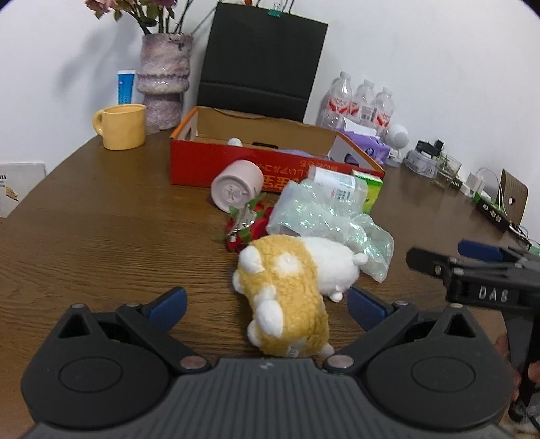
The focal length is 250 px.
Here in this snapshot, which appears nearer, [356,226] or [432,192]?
[356,226]

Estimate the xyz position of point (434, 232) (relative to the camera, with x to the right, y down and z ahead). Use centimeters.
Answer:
(31.9, 1.1, 40.8)

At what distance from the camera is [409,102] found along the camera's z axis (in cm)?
66.3

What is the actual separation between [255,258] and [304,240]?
0.05 metres

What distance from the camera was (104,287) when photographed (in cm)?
18.9

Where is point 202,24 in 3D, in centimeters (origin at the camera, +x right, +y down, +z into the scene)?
(-17.1, -52.5, 47.9)

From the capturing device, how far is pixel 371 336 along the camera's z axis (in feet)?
0.23

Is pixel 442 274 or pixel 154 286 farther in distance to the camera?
pixel 154 286

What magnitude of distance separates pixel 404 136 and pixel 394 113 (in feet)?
0.31

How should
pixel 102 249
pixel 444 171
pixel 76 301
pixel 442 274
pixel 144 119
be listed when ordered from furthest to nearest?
pixel 444 171
pixel 144 119
pixel 102 249
pixel 76 301
pixel 442 274

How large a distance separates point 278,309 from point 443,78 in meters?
0.94

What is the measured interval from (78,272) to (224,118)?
43.0 cm

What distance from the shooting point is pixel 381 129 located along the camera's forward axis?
661 millimetres

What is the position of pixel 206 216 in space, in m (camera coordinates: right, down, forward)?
(-0.076, -0.013, 0.306)

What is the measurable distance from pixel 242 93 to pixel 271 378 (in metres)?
0.57

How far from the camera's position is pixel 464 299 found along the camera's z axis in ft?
0.41

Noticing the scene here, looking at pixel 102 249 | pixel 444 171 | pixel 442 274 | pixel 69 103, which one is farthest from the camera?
pixel 444 171

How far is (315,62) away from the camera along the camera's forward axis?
0.48 meters

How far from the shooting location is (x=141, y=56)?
16.82 inches

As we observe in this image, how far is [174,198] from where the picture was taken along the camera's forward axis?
1.060 feet

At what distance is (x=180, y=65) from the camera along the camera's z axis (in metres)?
0.46

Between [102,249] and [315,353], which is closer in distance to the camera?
[315,353]

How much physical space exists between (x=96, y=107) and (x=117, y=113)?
1.102ft
